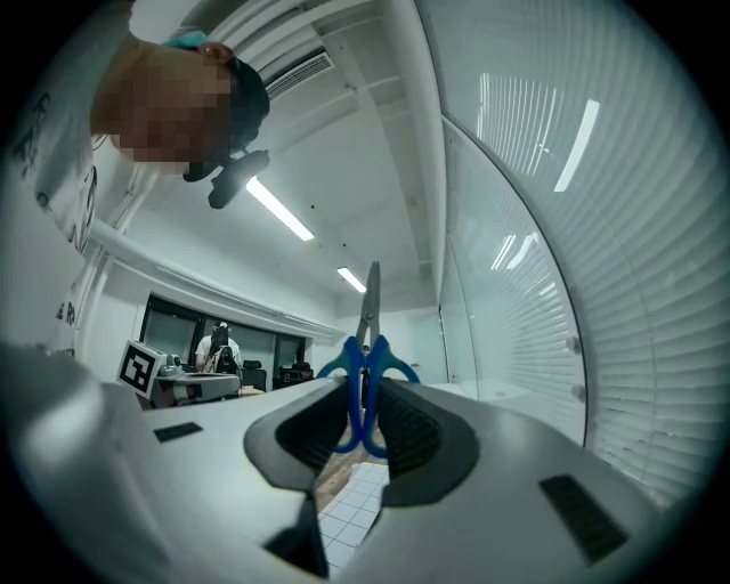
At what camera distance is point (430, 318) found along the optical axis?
437.3cm

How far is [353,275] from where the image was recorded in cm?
339.6

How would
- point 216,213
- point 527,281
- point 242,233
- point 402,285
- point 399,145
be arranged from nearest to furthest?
point 527,281
point 399,145
point 216,213
point 242,233
point 402,285

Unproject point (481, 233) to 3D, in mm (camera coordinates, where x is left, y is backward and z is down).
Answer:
(-574, -767, -312)

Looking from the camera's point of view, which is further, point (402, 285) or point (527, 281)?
point (402, 285)

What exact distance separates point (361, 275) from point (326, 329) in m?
1.695

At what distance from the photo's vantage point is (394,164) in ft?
6.199

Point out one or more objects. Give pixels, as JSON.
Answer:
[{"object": "blade", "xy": [371, 303]}]

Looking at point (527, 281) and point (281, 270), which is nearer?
point (527, 281)

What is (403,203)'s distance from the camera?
8.016 ft

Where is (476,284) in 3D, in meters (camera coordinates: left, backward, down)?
(-0.690, -1.017, -0.063)

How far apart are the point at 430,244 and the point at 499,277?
3.022 meters

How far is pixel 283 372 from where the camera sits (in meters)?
2.404

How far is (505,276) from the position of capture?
1.947 ft

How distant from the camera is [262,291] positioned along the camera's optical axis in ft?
10.258

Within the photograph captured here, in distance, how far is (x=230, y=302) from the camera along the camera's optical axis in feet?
7.697

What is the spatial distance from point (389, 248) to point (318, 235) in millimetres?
1471

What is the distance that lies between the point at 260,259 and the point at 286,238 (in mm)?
715
